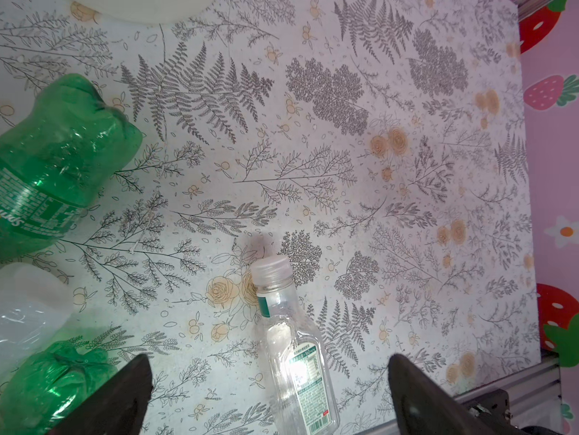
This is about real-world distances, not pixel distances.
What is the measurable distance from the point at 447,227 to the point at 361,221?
0.589 ft

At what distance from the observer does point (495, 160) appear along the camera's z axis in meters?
0.498

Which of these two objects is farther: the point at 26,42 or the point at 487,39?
the point at 487,39

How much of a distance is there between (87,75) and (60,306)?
186mm

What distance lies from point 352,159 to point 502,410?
0.455m

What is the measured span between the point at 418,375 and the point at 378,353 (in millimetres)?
292

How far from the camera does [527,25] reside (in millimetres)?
624

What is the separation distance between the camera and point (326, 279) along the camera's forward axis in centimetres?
30.5

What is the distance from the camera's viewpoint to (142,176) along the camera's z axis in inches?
8.76

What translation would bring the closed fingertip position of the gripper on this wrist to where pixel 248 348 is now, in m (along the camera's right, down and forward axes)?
(-0.037, 0.077, 0.162)

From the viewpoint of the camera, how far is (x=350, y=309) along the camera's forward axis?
0.317m

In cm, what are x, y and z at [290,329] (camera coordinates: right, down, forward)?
(0.0, 9.7, 22.1)

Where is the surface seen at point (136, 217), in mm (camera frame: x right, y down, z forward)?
(-143, 0, 217)

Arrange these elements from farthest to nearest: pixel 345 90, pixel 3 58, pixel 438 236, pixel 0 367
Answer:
pixel 438 236, pixel 345 90, pixel 3 58, pixel 0 367

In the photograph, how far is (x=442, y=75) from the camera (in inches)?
17.49

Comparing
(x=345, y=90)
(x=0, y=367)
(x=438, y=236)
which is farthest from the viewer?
(x=438, y=236)

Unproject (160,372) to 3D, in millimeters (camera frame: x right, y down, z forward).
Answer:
(-121, 136, 214)

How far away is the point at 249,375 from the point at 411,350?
0.246 m

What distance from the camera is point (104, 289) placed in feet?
0.657

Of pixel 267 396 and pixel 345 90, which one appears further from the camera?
pixel 345 90

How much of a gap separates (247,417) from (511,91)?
0.725 meters

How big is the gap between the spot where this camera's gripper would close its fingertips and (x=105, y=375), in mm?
157

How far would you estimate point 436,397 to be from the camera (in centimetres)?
7.1

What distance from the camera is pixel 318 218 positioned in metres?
0.308

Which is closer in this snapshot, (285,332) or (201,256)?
(285,332)

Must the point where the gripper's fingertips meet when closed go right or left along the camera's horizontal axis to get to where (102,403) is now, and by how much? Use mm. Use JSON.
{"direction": "left", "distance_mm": 45}

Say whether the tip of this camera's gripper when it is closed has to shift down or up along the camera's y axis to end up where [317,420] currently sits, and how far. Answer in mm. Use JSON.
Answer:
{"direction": "down", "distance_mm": 118}
